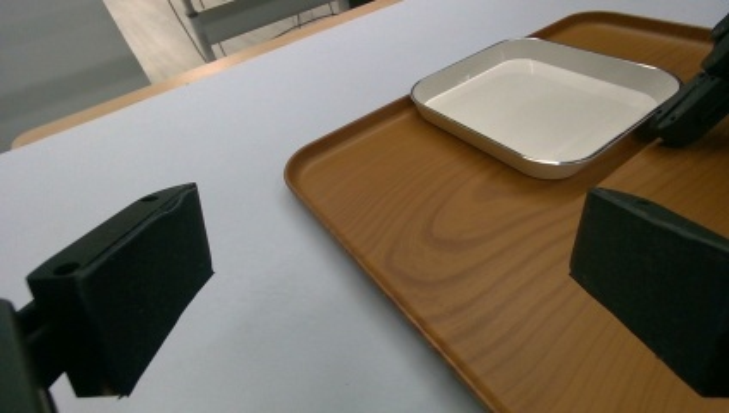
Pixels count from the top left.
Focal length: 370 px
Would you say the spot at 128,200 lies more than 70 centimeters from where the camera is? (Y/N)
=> N
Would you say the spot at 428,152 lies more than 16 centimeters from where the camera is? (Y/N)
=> Y
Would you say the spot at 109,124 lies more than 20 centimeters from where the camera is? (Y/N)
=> Y
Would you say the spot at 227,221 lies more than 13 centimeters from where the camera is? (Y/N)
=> Y
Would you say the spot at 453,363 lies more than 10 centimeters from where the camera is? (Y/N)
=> Y
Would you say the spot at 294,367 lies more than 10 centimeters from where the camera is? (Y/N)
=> Y
